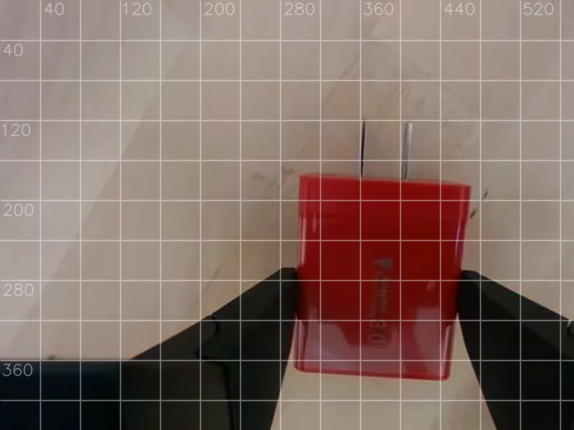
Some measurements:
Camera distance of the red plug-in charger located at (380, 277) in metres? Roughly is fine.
0.10 meters

